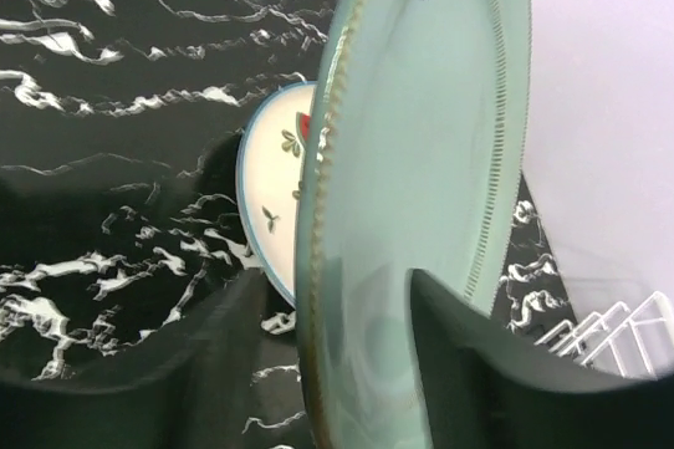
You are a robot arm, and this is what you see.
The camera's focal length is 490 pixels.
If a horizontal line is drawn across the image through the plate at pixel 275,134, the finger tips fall below it.
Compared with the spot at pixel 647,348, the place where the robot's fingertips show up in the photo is higher.
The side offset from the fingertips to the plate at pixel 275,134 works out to 4.5 cm left.
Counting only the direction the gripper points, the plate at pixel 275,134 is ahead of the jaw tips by 19.6 cm.
